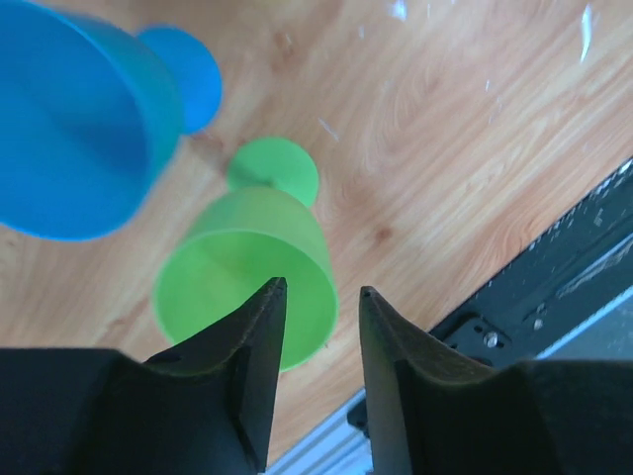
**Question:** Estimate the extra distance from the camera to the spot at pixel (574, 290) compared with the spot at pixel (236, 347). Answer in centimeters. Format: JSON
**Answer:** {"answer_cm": 29.8}

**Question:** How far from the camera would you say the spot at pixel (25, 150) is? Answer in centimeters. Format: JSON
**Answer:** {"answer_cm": 16.4}

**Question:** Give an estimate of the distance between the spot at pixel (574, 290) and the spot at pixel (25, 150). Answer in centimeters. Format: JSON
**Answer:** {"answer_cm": 44.4}

